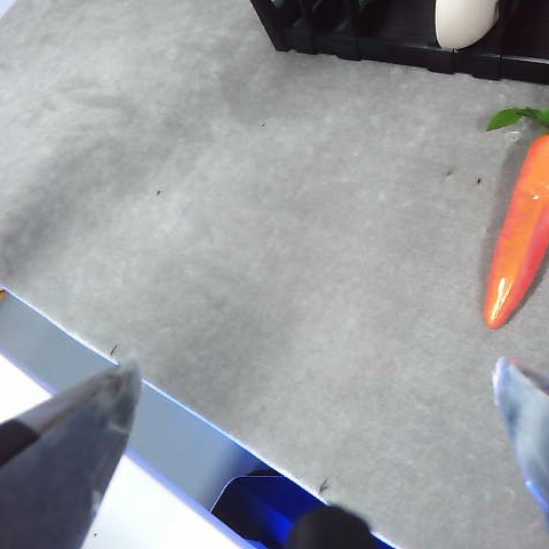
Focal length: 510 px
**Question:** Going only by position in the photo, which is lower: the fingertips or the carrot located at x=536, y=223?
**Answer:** In the photo, the fingertips appear lower than the carrot located at x=536, y=223.

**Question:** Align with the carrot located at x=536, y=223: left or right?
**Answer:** Right, that's it.

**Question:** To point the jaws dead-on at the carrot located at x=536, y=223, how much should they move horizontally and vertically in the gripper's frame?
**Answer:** Move 14.1 cm to the right and 2.0 cm down.

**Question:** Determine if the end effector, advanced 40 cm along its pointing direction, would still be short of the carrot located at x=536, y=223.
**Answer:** No.

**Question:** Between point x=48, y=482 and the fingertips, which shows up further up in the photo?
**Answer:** In the photo, the fingertips appear further up.

